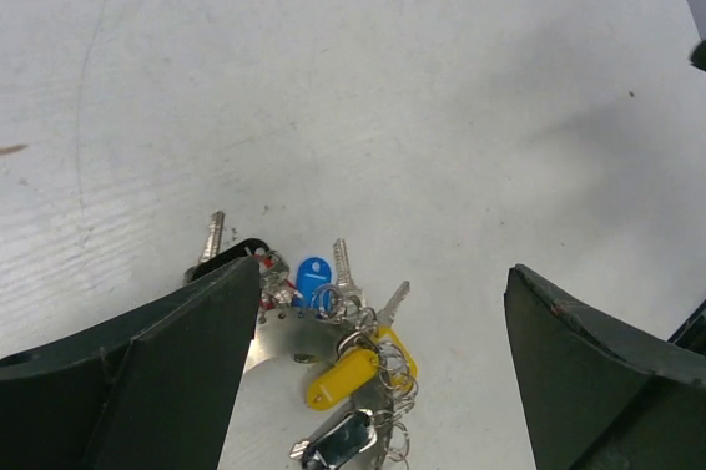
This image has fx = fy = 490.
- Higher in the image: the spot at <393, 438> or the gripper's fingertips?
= The gripper's fingertips.
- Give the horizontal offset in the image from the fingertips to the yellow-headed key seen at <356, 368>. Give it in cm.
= left 2.0
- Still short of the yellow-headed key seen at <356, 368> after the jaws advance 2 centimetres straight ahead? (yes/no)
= Yes.
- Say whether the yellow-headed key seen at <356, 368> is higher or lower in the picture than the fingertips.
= Lower.
